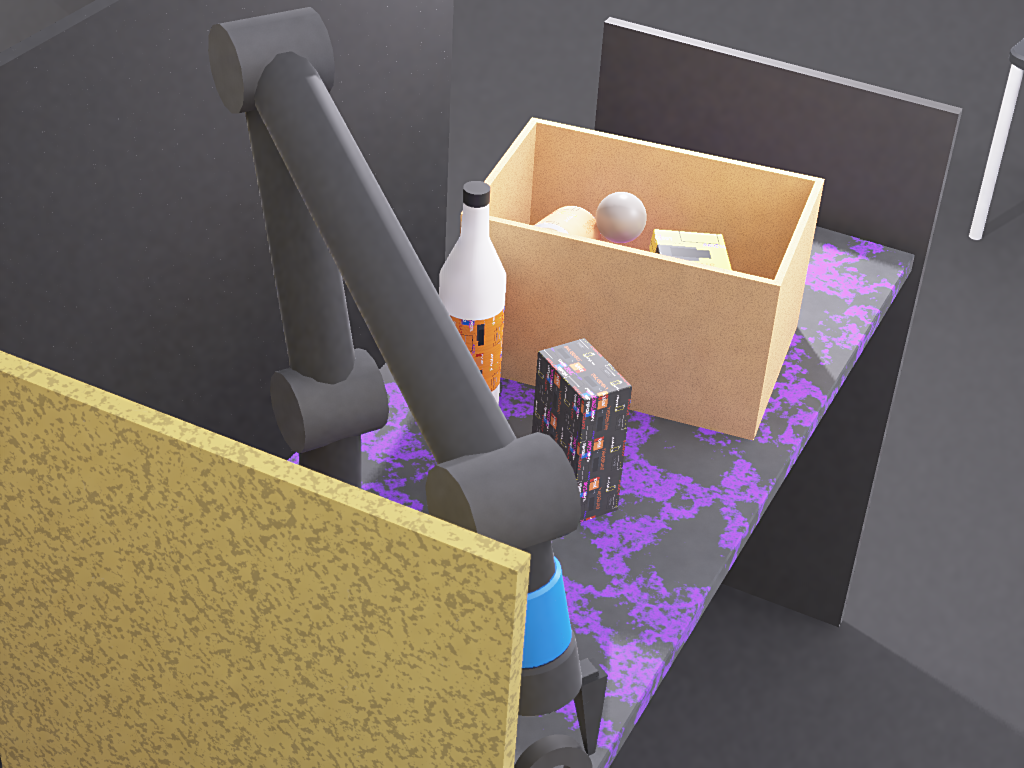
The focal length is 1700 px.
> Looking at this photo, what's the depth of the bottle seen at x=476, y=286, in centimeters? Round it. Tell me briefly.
About 190 cm.
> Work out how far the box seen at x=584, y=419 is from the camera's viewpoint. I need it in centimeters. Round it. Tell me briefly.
179 cm from the camera.
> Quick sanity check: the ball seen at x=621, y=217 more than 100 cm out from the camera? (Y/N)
Y
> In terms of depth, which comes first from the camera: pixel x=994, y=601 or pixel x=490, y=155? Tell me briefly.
Pretty sure it's pixel x=994, y=601.
